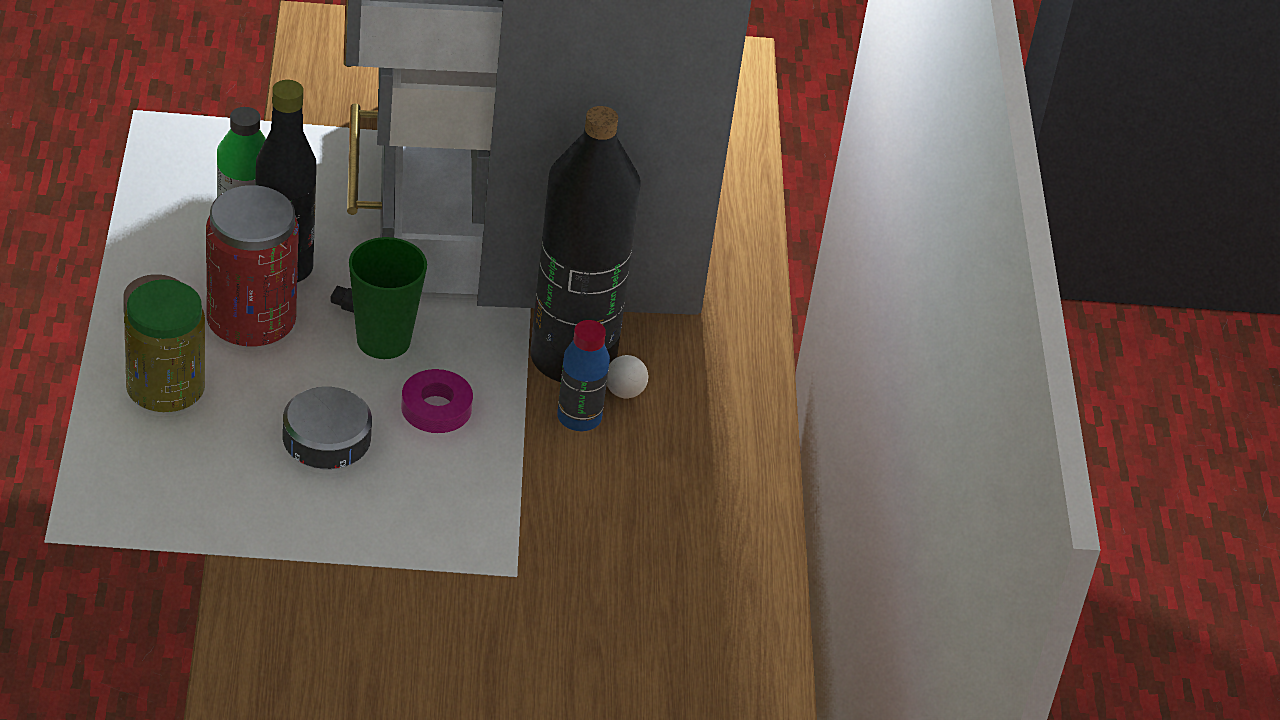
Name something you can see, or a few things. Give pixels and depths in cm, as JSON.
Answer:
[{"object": "ball", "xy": [627, 376], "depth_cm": 288.5}]

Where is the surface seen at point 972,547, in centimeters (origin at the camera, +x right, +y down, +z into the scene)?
(28.4, 16.0, 250.1)

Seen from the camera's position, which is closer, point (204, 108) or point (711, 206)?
point (711, 206)

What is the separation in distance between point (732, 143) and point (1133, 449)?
96.7cm

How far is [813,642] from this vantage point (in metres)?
3.421

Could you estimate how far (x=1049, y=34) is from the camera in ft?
12.734

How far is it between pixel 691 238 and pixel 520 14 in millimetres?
332

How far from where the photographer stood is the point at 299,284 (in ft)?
9.790

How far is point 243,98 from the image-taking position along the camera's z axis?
4250mm

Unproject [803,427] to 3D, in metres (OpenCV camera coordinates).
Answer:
(0.203, 0.084, 3.637)

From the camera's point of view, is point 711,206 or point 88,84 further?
point 88,84

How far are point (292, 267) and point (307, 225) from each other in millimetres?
87

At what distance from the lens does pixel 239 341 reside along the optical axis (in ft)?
9.517

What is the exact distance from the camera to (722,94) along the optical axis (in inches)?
110.57

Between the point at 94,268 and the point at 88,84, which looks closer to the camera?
the point at 94,268

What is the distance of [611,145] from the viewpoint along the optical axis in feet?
9.013

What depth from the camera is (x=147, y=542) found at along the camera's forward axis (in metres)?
2.716

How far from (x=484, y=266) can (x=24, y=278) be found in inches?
46.97
